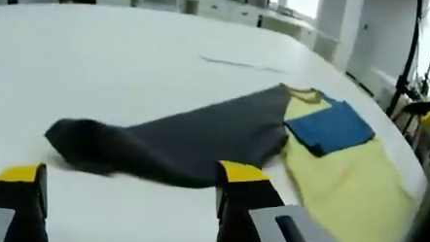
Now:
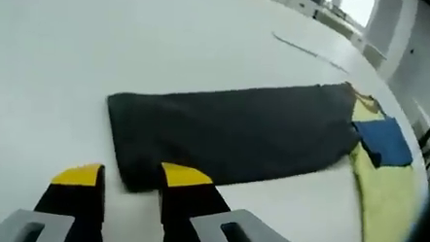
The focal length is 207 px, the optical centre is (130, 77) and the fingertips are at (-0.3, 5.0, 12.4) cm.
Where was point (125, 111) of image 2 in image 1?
[66, 134]
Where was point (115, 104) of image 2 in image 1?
[57, 129]
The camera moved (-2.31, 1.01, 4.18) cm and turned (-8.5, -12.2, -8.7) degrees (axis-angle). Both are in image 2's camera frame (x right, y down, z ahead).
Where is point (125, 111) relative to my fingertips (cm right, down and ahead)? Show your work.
Same point in image 1: (66, 134)
Lens distortion: too large to triangulate
Depth ≈ 16.7 cm
Right of the camera = (x − centre x) × depth / focal length = (125 − 130) × 16.7 / 207 = -0.4 cm
Down from the camera = (y − centre y) × depth / focal length = (111 − 77) × 16.7 / 207 = 2.7 cm
Offset = (right, down, depth) − fingertips = (-0.4, 2.7, 16.7) − (-0.3, 5.0, 12.4) = (-0.1, -2.3, 4.3) cm
Between the fingers? no
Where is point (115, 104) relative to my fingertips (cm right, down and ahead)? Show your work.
Same point in image 1: (57, 129)
Lens distortion: too large to triangulate
Depth ≈ 17.3 cm
Right of the camera = (x − centre x) × depth / focal length = (115 − 130) × 17.3 / 207 = -1.3 cm
Down from the camera = (y − centre y) × depth / focal length = (104 − 77) × 17.3 / 207 = 2.3 cm
Offset = (right, down, depth) − fingertips = (-1.3, 2.3, 17.3) − (-0.3, 5.0, 12.4) = (-1.0, -2.7, 4.9) cm
Between the fingers? no
